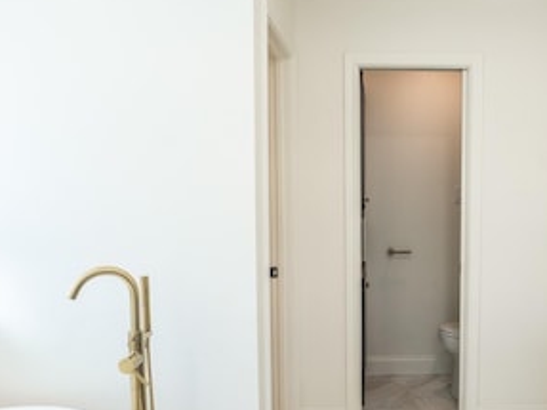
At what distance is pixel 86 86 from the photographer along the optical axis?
85.3 inches

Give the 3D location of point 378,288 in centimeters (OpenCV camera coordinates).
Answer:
(81, 64, 388)

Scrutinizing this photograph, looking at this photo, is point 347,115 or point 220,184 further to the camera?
point 347,115

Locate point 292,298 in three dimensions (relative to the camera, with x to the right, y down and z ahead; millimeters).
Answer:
(126, 517, 2910)

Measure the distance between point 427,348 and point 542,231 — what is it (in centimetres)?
151

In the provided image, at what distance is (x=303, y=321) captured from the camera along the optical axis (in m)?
2.94

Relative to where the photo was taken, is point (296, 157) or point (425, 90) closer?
point (296, 157)

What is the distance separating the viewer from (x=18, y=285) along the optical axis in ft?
7.33

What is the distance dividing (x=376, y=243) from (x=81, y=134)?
2.32 meters

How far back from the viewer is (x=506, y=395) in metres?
2.72

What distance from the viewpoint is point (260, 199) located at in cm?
209

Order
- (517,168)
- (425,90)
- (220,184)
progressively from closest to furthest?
(220,184) < (517,168) < (425,90)

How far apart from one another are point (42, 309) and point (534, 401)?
2.46 metres

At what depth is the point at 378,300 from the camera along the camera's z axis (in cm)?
388

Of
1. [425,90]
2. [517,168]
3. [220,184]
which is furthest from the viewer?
[425,90]

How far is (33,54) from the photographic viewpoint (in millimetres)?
2201

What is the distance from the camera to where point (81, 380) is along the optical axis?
2195mm

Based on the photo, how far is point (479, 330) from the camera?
273cm

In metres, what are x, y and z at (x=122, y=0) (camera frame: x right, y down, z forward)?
(-0.52, -0.74, 2.13)

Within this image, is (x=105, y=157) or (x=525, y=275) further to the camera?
(x=525, y=275)

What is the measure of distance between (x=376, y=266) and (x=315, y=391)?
49.0 inches

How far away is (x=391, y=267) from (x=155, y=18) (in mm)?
2479

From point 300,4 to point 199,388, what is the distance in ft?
6.57
